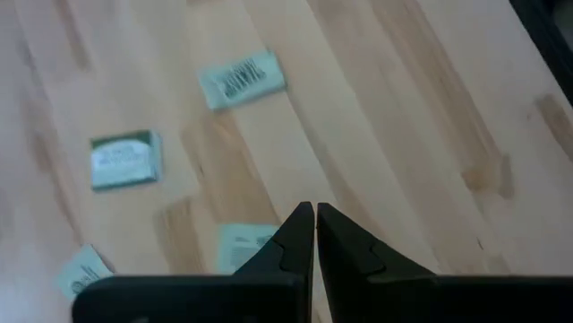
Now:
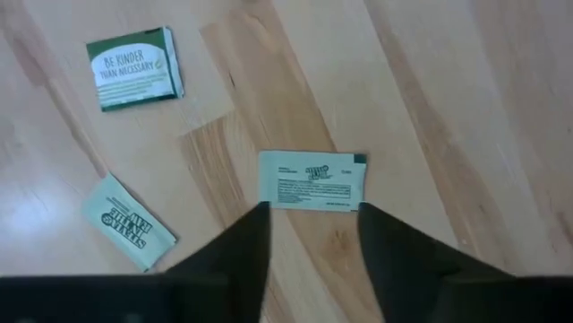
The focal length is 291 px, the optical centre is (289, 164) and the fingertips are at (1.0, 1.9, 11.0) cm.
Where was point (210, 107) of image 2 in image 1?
[182, 189]
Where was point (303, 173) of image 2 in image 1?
[254, 242]
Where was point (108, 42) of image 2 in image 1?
[108, 139]
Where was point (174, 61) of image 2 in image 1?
[157, 154]
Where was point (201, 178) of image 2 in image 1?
[169, 249]
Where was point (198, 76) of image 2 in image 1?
[175, 166]
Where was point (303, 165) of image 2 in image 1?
[255, 236]
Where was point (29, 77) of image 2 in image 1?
[38, 165]
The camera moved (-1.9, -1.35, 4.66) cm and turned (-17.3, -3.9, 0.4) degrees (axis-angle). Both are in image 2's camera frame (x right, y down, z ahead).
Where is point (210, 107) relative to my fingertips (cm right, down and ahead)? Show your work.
In image 1: (182, 189)
Lens distortion: small
Without the rotation = (182, 189) rotated by (17.3, 3.9, -0.4) degrees = (202, 101)
Disparity in x = 202 - 210 = -8 px, too small to triangulate
Depth ~ 17.0 cm
Right of the camera = (x - centre x) * depth / focal length = (210 - 289) * 17.0 / 291 = -4.6 cm
Down from the camera = (y - centre y) * depth / focal length = (107 - 164) * 17.0 / 291 = -3.3 cm
Offset = (right, down, depth) - fingertips = (-4.6, -3.3, 17.0) - (1.0, 1.9, 11.0) = (-5.6, -5.2, 6.0) cm
Between the fingers? no
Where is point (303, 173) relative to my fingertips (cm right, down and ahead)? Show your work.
In image 1: (254, 242)
Lens distortion: small
Without the rotation = (254, 242) rotated by (17.3, 3.9, -0.4) degrees = (275, 152)
Disparity in x = 275 - 303 = -28 px
Pixels from centre = 275 - 289 = -14 px
Depth = (focal length * move right - pixels from centre * move ahead) / disparity = (291 * (-1.9) - (-14) * 4.66) / (-28) = (-552.9 - (-65.24)) / (-28) = -487.66 / (-28) = 17.4 cm
Right of the camera = (x - centre x) * depth / focal length = (303 - 289) * 17.4 / 291 = 0.8 cm
Down from the camera = (y - centre y) * depth / focal length = (173 - 164) * 17.4 / 291 = 0.5 cm
Offset = (right, down, depth) - fingertips = (0.8, 0.5, 17.4) - (1.0, 1.9, 11.0) = (-0.2, -1.4, 6.4) cm
Between the fingers? no
